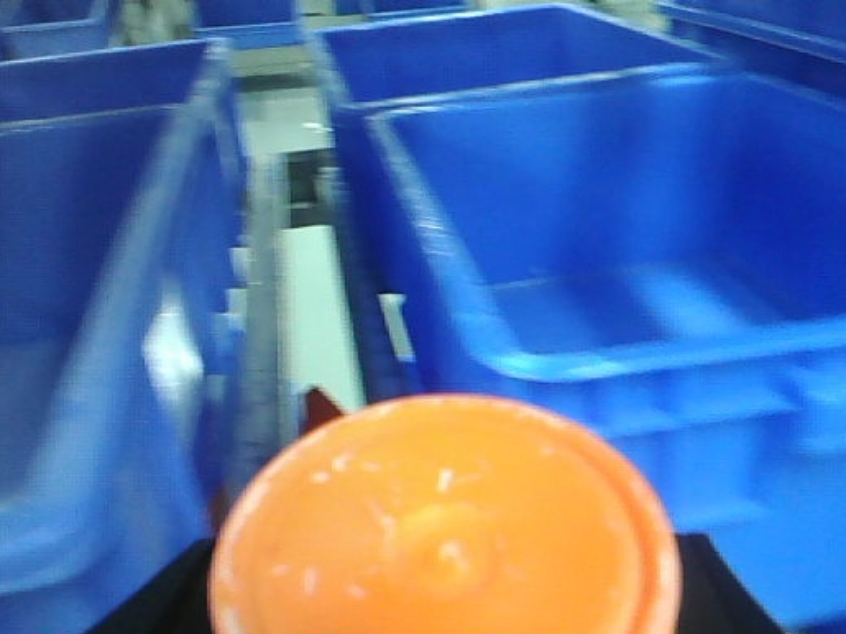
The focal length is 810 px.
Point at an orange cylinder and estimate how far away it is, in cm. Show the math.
Position in the image: (444, 575)
Opposite edges: (211, 591), (680, 591)
Apparent size = 680 − 211 = 469 px
Physical size ≈ 4.8 cm
Depth = focal length × physical size / apparent size = 810 × 4.8 / 469 = 8.3 cm
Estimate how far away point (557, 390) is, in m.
0.279
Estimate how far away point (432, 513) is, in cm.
8.9
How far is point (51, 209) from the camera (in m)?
0.603
